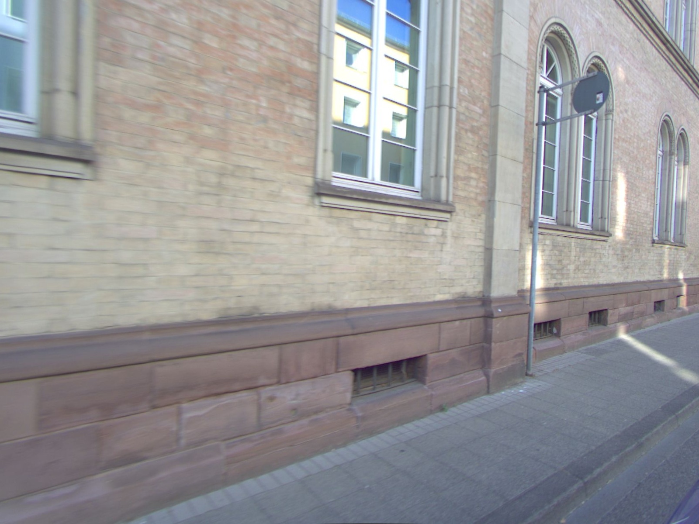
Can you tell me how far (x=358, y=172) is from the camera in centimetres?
395

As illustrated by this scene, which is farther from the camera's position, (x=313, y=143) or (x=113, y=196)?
(x=313, y=143)

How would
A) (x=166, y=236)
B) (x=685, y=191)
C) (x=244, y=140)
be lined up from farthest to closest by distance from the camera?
1. (x=685, y=191)
2. (x=244, y=140)
3. (x=166, y=236)

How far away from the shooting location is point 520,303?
4606 millimetres

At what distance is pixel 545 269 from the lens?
5921mm

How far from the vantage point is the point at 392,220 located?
355 cm

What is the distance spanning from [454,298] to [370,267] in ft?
3.66

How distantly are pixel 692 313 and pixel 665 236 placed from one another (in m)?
2.18

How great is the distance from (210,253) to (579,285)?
19.4 feet

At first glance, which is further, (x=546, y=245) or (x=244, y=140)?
(x=546, y=245)

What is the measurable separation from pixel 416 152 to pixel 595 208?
4942mm

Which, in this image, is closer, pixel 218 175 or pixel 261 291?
pixel 218 175

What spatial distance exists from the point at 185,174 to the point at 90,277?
72 centimetres

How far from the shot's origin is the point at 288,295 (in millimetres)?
2955

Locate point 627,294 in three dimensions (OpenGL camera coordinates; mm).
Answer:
(5126, -586, -7768)

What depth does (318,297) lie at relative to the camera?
3.11 m

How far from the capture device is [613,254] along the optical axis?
7486 mm

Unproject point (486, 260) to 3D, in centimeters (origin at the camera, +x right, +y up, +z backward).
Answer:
(142, 1, -443)

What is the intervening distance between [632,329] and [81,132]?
8.95 m

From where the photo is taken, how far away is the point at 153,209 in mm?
2423

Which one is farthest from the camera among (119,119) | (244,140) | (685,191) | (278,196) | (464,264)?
(685,191)

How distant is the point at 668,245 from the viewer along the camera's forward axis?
9.63 metres

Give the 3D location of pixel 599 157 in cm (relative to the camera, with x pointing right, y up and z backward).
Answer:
(436, 176, -734)
